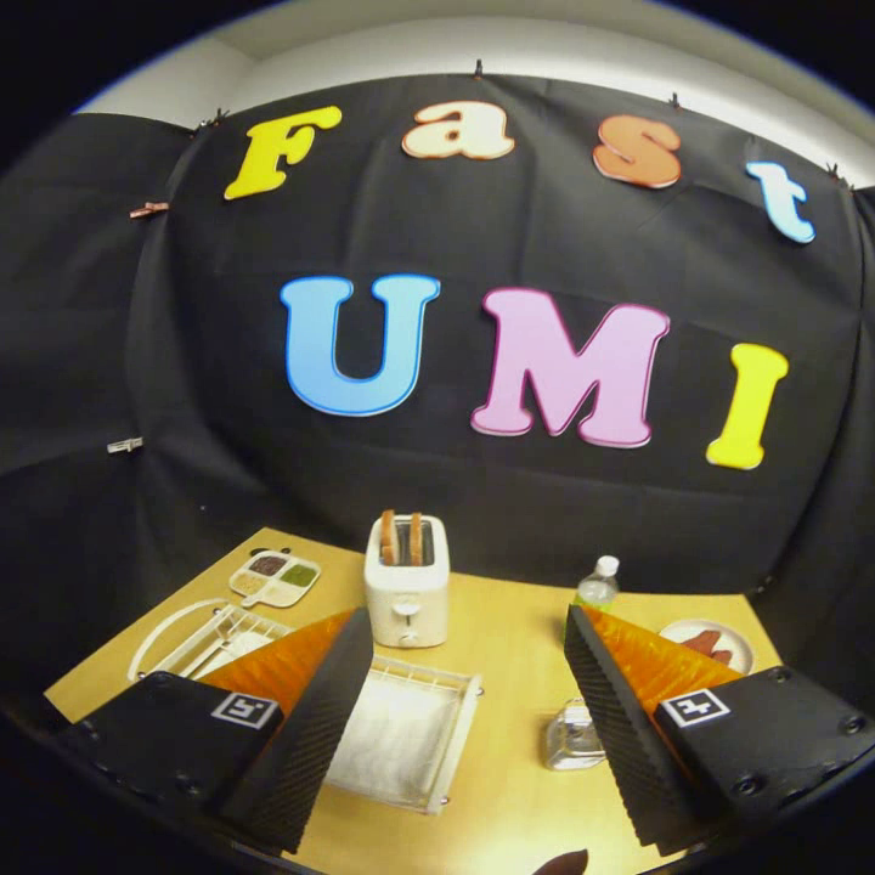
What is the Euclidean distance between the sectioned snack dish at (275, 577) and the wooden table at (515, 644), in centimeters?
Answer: about 44.9 centimeters
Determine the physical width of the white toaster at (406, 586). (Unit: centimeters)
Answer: about 11.6 centimeters
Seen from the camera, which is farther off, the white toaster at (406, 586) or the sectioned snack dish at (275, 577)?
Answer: the sectioned snack dish
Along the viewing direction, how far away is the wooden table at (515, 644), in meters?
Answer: about 0.574 meters
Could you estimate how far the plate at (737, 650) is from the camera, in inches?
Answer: about 20.1 inches
